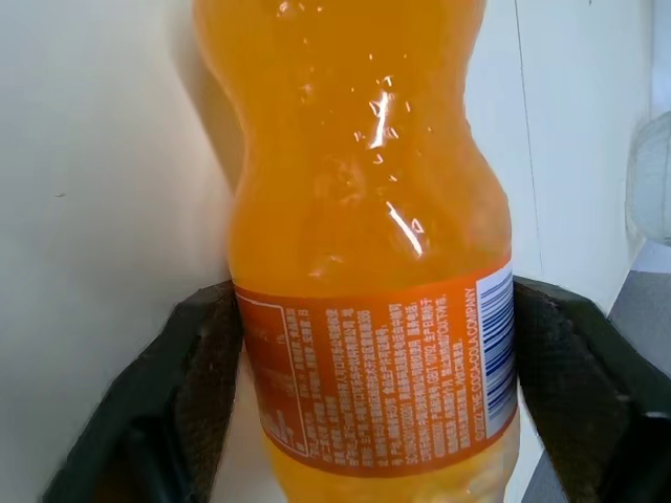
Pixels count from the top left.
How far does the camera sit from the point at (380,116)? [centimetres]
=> around 7.0 centimetres
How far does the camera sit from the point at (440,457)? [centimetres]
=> around 7.2 centimetres
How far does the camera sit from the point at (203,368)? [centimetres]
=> around 6.8 centimetres
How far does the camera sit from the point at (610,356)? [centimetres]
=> around 6.2 centimetres
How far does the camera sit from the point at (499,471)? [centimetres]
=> around 8.2 centimetres
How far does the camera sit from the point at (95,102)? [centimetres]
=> around 7.8 centimetres
